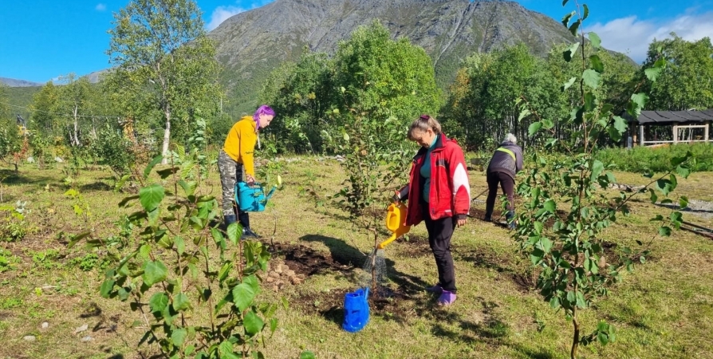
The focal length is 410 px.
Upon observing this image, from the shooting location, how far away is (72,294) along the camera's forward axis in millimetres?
4219

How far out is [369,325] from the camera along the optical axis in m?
3.78

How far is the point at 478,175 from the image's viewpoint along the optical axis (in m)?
16.8

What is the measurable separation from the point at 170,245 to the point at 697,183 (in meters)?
15.8

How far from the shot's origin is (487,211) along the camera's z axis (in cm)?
786

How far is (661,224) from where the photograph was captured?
23.1 ft

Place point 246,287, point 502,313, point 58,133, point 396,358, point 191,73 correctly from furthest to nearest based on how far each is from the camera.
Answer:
1. point 58,133
2. point 191,73
3. point 502,313
4. point 396,358
5. point 246,287

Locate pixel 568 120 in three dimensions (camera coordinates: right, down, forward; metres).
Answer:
(1.16, -0.33, 2.25)

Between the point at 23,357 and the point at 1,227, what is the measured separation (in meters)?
3.74

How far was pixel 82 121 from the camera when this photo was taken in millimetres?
56781

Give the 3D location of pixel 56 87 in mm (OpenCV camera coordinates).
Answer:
(-42195, -12944, 57688)

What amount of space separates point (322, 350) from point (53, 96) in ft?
228

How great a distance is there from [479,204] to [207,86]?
20.8 meters

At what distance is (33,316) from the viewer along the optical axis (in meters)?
3.73

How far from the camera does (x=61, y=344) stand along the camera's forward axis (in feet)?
10.9

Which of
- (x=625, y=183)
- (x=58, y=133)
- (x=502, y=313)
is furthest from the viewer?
(x=58, y=133)

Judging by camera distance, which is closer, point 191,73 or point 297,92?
point 191,73

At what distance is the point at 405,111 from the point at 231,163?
2547 cm

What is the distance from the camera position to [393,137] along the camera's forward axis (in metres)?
4.75

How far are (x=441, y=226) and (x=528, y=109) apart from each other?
172cm

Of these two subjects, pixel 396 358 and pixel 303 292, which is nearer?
pixel 396 358

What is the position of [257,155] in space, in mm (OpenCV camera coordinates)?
(-1323, -313, 5469)

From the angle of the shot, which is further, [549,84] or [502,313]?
[549,84]
